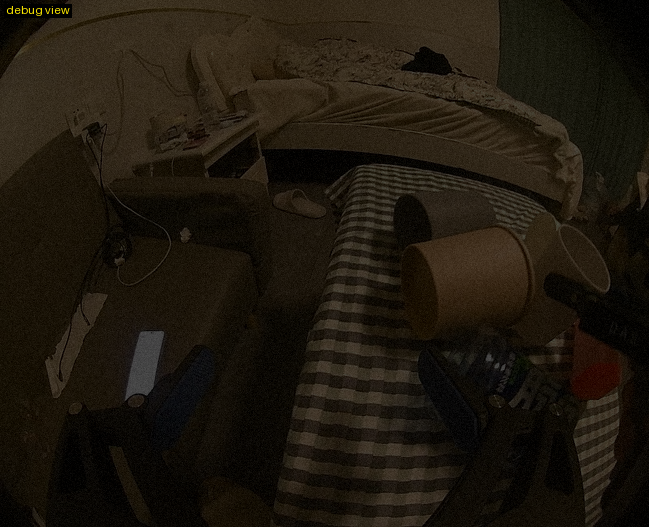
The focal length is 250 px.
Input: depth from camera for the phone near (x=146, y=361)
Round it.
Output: 15in
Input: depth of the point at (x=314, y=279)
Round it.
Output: 35in
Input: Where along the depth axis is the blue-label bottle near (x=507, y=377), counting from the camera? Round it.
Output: 4in
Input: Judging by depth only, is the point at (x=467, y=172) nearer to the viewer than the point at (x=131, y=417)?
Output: nope
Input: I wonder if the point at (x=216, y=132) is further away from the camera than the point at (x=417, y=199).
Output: yep
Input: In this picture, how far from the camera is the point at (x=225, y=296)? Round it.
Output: 20in
